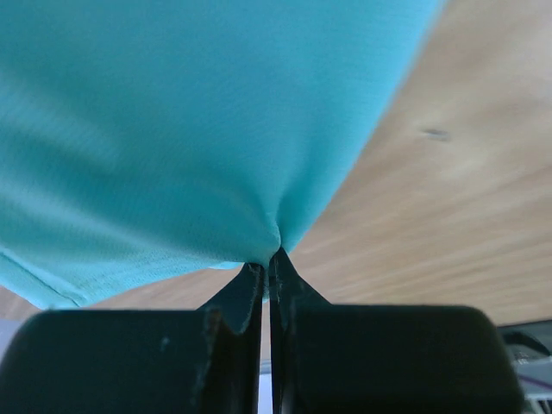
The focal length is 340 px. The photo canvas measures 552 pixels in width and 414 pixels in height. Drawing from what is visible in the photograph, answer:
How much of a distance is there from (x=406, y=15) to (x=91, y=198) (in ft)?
0.37

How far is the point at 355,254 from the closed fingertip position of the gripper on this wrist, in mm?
41

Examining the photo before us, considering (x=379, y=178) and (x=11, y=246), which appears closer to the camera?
(x=379, y=178)

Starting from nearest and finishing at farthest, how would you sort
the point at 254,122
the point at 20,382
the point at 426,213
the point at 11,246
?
the point at 20,382, the point at 254,122, the point at 426,213, the point at 11,246

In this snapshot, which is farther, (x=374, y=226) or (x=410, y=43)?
(x=374, y=226)

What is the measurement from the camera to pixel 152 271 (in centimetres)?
15.8

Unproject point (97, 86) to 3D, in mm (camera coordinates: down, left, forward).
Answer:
(-30, 44, 83)

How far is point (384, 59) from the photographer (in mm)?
72

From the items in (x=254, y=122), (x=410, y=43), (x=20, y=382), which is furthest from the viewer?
(x=254, y=122)

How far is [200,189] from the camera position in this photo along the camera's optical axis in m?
0.12

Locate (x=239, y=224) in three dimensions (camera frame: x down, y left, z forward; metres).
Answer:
(0.006, 0.014, 0.130)

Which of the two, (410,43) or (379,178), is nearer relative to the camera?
(410,43)

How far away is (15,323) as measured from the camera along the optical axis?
13.09 inches

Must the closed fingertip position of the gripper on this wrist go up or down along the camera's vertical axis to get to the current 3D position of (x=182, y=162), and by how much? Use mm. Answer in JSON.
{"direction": "up", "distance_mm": 33}

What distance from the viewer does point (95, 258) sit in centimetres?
15.5

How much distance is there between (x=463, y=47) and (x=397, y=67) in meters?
0.01

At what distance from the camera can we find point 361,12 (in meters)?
0.06

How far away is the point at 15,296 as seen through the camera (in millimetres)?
252

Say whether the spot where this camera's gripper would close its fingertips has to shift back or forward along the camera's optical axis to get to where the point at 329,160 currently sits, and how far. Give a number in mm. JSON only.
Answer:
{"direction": "back", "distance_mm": 48}

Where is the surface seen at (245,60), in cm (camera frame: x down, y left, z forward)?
(-3.3, 0.7, 7.5)

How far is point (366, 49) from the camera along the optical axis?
7.1cm

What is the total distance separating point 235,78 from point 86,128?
0.158ft

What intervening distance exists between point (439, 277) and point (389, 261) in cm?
3.6

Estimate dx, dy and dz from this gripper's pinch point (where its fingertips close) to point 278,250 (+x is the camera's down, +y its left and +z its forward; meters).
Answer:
(-0.002, -0.004, -0.016)

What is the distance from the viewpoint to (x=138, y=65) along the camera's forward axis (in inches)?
3.03

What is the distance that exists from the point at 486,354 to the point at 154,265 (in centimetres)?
14.4

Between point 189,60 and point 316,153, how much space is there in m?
0.04
